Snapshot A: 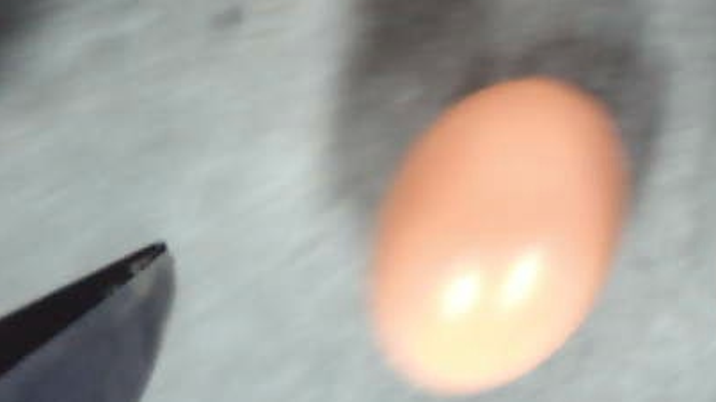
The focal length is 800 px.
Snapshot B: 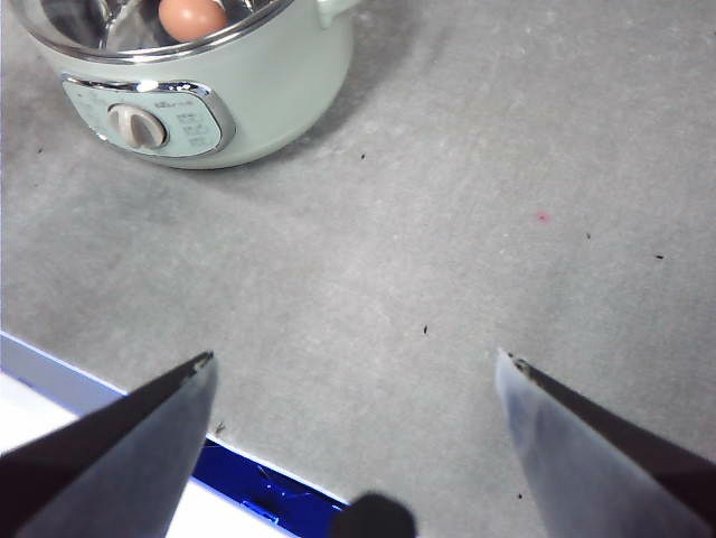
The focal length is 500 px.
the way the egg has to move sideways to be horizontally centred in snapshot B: right.
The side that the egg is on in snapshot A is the right.
